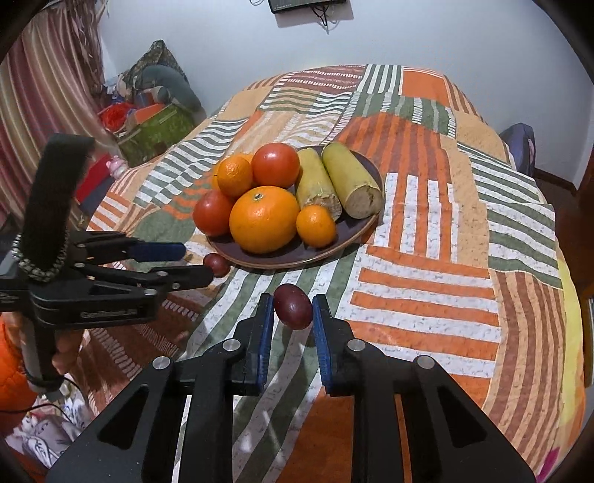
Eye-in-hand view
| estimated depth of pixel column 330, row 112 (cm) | 37.6 |
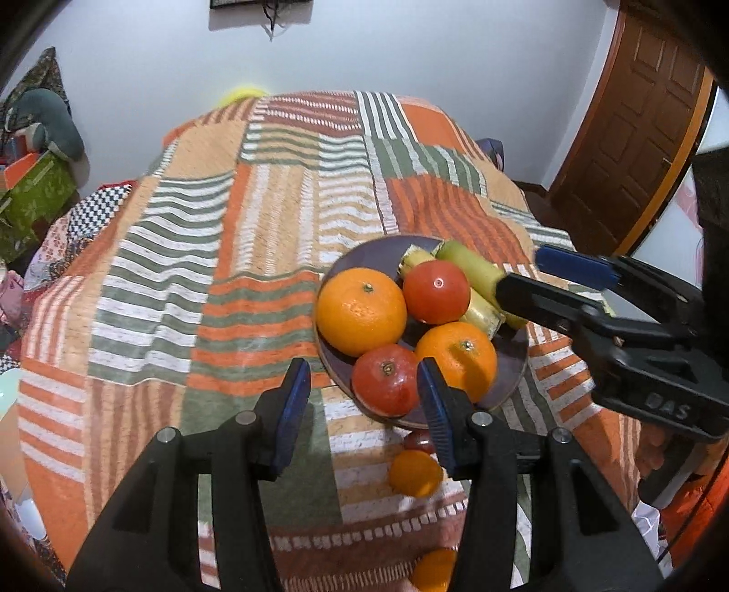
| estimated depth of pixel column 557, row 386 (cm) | 20.8 |
